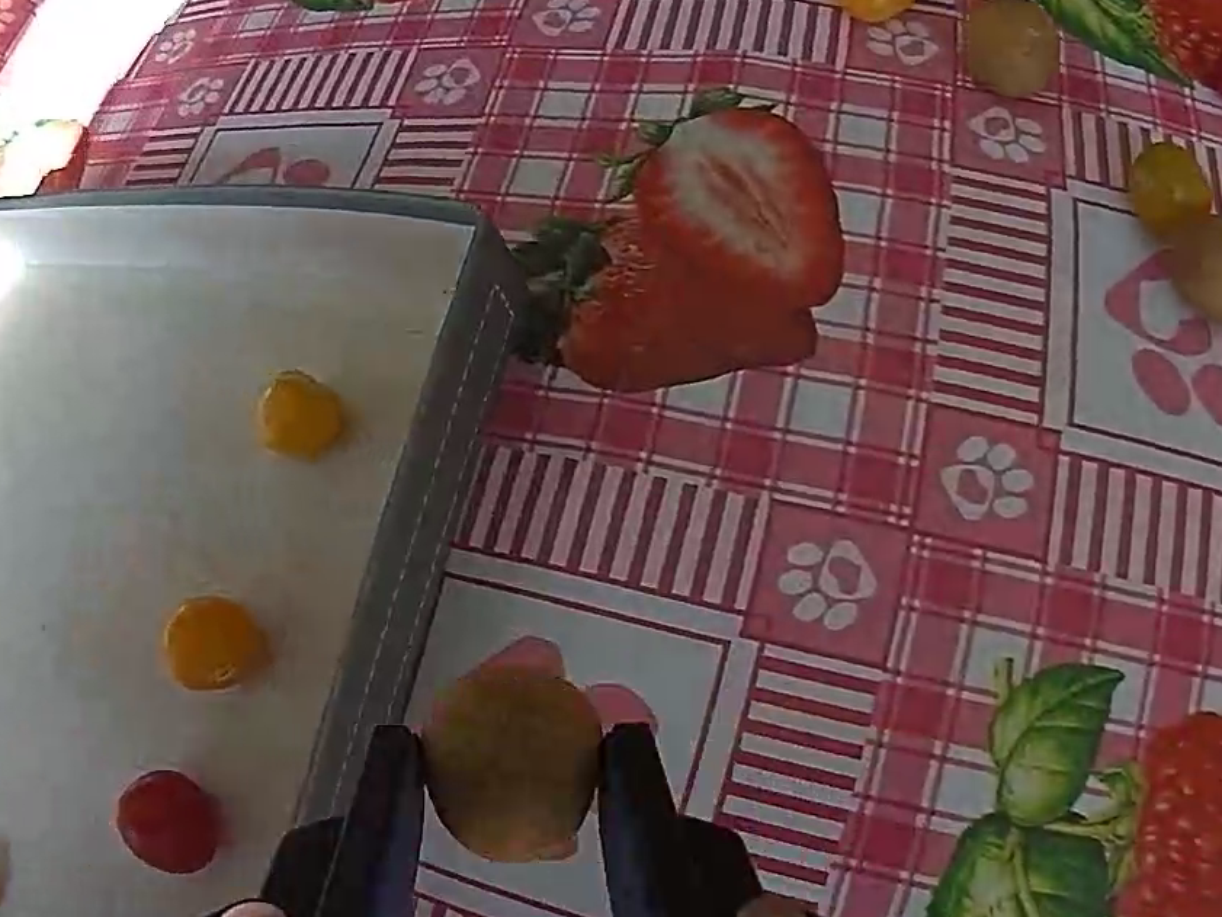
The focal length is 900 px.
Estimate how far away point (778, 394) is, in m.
0.181
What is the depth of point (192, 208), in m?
0.210
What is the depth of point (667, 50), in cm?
21.4
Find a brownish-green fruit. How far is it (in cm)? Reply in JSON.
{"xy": [515, 768], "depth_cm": 11.3}
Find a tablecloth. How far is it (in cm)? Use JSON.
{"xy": [907, 557], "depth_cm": 16.4}
